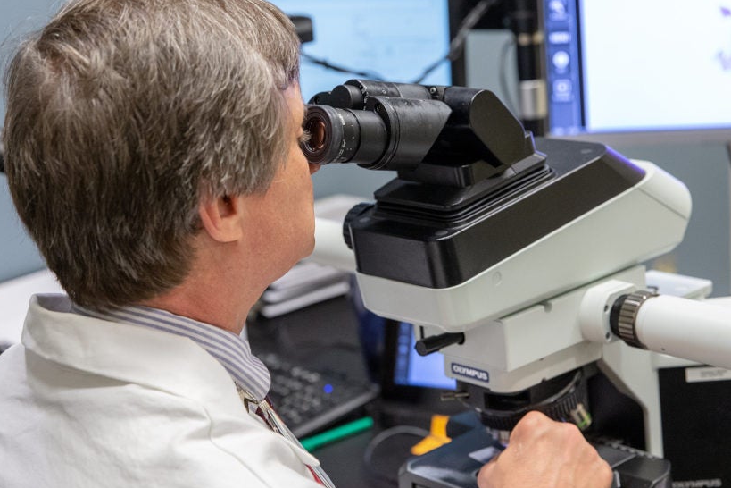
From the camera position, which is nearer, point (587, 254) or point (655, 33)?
point (587, 254)

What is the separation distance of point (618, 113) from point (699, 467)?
0.55m

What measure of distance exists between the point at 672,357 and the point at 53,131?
0.61 m

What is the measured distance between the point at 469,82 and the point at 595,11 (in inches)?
32.4

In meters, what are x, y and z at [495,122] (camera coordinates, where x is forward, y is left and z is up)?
(0.88, -0.11, 0.11)

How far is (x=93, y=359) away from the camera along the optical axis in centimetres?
77

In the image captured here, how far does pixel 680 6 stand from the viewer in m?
1.32

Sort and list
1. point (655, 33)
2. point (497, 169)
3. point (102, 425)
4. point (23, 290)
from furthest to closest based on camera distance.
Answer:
point (23, 290) > point (655, 33) > point (497, 169) > point (102, 425)

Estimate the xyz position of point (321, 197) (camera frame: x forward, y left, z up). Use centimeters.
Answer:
(235, 10, 11)

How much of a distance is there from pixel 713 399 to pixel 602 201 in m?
0.24

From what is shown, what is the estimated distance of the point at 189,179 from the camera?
2.57 feet

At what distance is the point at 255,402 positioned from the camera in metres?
0.89

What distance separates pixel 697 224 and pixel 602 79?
72 cm

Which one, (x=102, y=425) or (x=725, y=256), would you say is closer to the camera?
(x=102, y=425)

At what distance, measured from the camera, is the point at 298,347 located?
176 cm

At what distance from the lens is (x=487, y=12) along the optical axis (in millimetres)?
1563

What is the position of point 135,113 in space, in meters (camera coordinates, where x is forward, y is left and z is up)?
(0.76, 0.18, 0.10)

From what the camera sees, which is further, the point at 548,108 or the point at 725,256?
the point at 725,256

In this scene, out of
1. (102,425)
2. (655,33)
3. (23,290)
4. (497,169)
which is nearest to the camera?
(102,425)

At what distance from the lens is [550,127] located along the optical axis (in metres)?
1.42

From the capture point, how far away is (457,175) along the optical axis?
0.87 metres

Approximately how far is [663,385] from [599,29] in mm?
562

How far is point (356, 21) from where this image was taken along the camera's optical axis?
1.75 m
